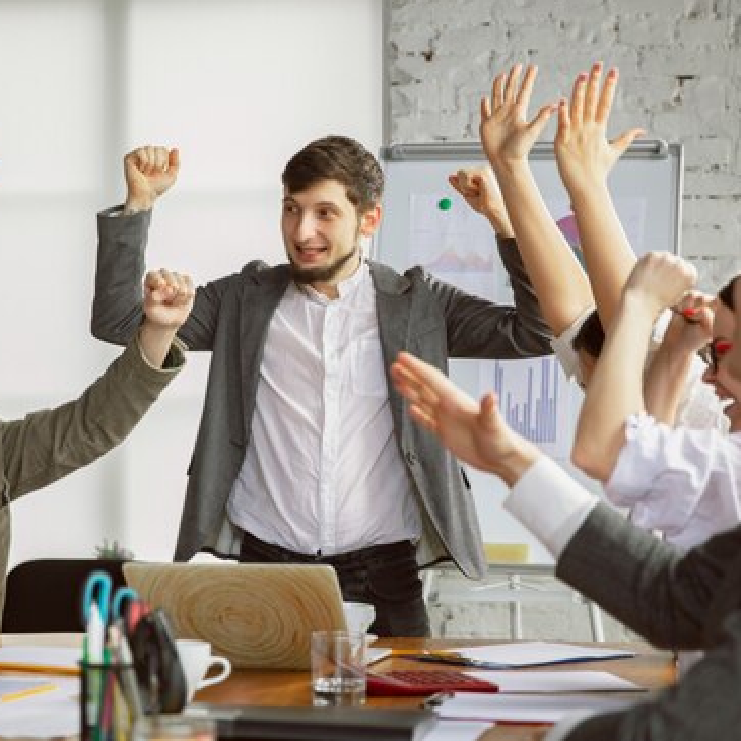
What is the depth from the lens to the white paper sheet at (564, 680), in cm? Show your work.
Edge pixels: (465, 673), (642, 690)
Real span parallel to the image plane ≈ 23.8 cm
Apparent span = sqrt((642 - 465)^2 + (690 - 673)^2) = 178 px
Focal length ≈ 1700 px
Distance = focal length * real span / apparent span = 1700 * 23.8 / 178 = 227.3 cm
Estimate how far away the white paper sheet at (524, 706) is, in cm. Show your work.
Edge pixels: (436, 706), (625, 706)
Real span parallel to the image plane ≈ 23.1 cm
Apparent span = 625 - 436 = 189 px
Distance = focal length * real span / apparent span = 1700 * 23.1 / 189 = 207.8 cm
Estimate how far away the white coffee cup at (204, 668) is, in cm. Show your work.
Edge pixels: (177, 639), (192, 697)
Real span parallel to the image plane ≈ 7.2 cm
Apparent span = sqrt((192 - 177)^2 + (697 - 639)^2) = 60 px
Distance = focal length * real span / apparent span = 1700 * 7.2 / 60 = 204.0 cm
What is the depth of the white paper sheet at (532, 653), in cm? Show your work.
Edge pixels: (467, 660), (628, 649)
Real span parallel to the image plane ≈ 23.9 cm
Apparent span = sqrt((628 - 467)^2 + (660 - 649)^2) = 161 px
Distance = focal length * real span / apparent span = 1700 * 23.9 / 161 = 252.4 cm
